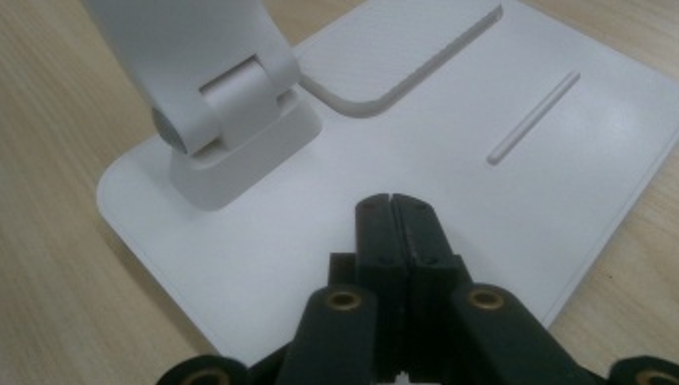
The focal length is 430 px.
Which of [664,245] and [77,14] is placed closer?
[664,245]

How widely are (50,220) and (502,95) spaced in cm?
15.5

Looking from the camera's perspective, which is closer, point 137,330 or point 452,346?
point 452,346

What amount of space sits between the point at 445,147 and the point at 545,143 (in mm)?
32

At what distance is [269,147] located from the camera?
123mm

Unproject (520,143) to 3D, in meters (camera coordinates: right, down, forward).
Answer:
(0.057, -0.015, 0.134)

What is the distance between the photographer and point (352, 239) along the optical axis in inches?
4.42

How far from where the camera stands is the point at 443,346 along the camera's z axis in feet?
0.238

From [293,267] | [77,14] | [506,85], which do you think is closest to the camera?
[293,267]

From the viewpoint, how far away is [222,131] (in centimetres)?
11.0

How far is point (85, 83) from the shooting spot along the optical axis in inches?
7.10

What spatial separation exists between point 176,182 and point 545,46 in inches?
5.41

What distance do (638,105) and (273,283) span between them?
133mm

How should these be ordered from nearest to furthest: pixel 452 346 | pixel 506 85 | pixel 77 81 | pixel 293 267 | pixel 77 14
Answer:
pixel 452 346 < pixel 293 267 < pixel 506 85 < pixel 77 81 < pixel 77 14

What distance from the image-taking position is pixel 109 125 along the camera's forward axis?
0.166 meters

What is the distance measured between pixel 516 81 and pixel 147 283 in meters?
0.137

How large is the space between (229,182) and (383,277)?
0.060 meters

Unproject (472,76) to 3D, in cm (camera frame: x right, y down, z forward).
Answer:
(4.6, -4.0, 14.9)

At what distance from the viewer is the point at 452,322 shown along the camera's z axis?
6.6 centimetres

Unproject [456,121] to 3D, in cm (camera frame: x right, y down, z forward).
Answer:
(3.8, -2.3, 13.8)

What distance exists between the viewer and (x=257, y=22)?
108 millimetres

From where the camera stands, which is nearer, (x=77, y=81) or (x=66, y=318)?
(x=66, y=318)

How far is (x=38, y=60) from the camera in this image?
190mm
